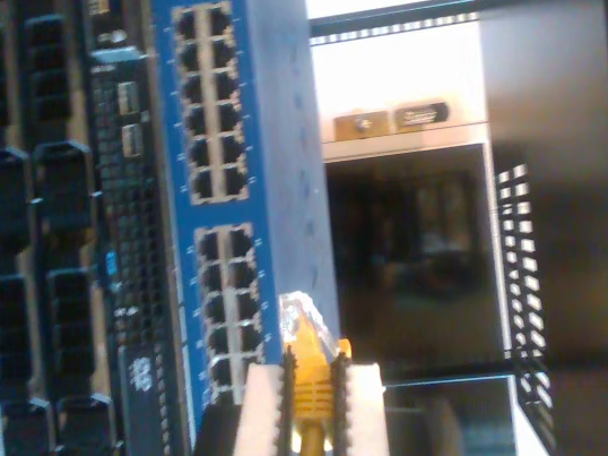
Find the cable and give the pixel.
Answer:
(312, 387)

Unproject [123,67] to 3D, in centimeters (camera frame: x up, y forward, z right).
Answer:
(7.0, 30.3, -7.8)

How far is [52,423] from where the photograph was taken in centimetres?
30.5

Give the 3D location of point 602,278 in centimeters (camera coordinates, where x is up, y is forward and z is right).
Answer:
(-2.6, 34.5, 15.0)

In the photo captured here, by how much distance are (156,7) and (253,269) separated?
122 mm

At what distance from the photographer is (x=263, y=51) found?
13.11 inches

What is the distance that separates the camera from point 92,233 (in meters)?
0.304

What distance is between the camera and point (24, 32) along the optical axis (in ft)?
0.998

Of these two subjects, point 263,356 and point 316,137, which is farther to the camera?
point 316,137

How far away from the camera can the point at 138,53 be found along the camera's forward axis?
30.0 cm

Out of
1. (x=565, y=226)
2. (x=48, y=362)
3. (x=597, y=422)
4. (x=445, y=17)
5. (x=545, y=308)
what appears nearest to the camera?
(x=48, y=362)

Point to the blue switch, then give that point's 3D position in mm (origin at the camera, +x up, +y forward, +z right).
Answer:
(250,134), at (42, 310, -24)

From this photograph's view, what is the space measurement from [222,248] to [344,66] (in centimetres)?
78.5

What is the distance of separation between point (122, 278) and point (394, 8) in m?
0.822

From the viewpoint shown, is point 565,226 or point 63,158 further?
point 565,226

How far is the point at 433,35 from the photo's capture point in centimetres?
102.2

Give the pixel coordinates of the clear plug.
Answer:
[300, 315]

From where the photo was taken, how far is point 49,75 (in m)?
0.304

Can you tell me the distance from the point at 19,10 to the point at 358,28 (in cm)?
78.5

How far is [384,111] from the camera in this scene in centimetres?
103.9
